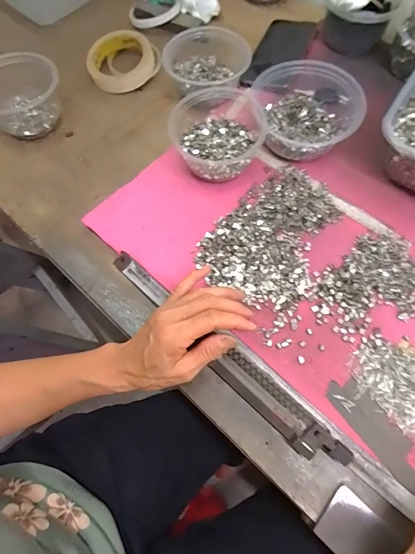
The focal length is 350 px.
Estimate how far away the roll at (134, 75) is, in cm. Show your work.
Endpoints: (86, 62), (160, 62)
Physical size ≈ 11.5 cm
Size in the image = 160 − 86 = 74 px
Distance = focal length × physical size ÷ size in the image = 350 × 11.5 ÷ 74 = 54.4 cm
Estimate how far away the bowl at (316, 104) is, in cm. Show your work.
Endpoints: (255, 99), (366, 99)
Physical size ≈ 14.4 cm
Size in the image = 366 − 255 = 111 px
Distance = focal length × physical size ÷ size in the image = 350 × 14.4 ÷ 111 = 45.4 cm
